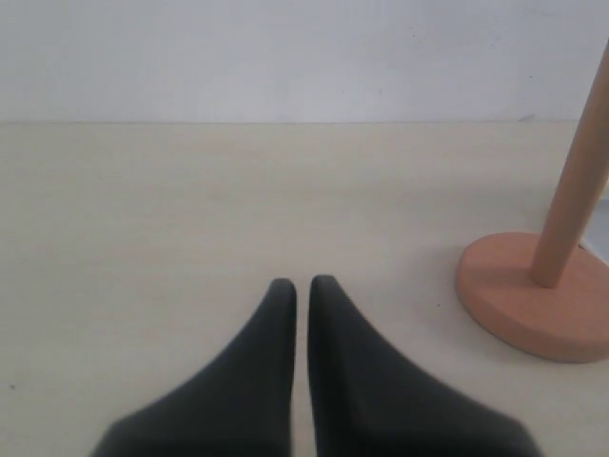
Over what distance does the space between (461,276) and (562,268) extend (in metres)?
0.071

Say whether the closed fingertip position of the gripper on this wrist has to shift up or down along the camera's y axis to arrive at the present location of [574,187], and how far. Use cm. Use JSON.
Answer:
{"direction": "up", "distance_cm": 4.5}

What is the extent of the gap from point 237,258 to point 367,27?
362mm

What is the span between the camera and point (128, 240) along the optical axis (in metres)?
0.437

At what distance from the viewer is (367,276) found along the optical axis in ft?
1.301

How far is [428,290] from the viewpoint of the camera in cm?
38.3

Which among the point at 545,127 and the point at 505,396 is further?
the point at 545,127

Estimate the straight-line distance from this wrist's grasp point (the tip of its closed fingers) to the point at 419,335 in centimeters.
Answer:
24.7

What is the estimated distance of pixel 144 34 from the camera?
598mm

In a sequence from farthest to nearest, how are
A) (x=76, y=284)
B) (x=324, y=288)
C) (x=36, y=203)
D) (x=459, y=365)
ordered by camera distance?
1. (x=36, y=203)
2. (x=76, y=284)
3. (x=459, y=365)
4. (x=324, y=288)

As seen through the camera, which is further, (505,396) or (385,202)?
(385,202)

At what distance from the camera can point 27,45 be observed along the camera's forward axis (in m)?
0.602

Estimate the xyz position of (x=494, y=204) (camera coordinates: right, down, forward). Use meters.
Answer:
(0.202, -0.003, 0.496)

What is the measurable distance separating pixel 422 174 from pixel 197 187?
0.259 m

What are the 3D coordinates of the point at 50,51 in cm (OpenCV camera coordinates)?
(-32.3, -19.9, 60.7)

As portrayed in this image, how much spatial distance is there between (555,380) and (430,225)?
182 millimetres

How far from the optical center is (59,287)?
38.3 cm

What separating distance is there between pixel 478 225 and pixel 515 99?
29.6 cm

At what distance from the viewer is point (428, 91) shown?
0.657m

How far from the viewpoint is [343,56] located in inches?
24.54

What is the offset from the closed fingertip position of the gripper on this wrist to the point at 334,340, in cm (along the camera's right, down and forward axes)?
(0.4, -0.8, -3.6)

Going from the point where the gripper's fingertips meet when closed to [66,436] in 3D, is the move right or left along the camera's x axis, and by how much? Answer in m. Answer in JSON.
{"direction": "left", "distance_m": 0.140}

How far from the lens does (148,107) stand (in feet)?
2.146

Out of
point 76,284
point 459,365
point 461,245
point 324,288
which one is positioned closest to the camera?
point 324,288

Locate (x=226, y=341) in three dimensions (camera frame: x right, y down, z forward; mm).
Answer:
(-54, 96, 338)

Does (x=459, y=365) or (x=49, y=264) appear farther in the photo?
(x=49, y=264)

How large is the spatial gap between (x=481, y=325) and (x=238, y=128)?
43.1 centimetres
